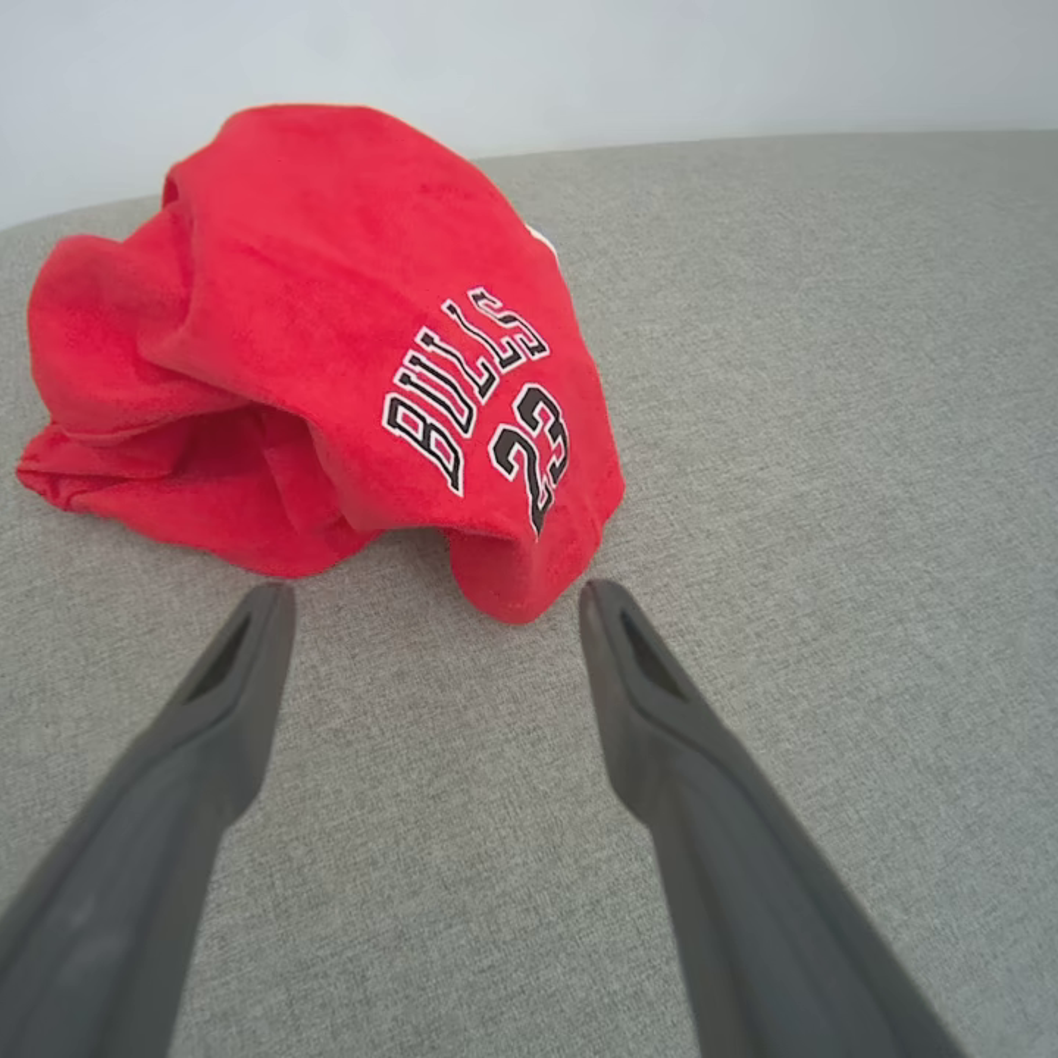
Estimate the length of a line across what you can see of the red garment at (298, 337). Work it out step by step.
Real size ~ 14.8 cm
Edge pixels: (34, 285), (605, 398)
Apparent size = sqrt((605 - 34)**2 + (398 - 285)**2) = 582 px
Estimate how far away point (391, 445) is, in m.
0.145
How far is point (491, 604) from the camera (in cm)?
19.6
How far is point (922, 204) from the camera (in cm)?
39.8
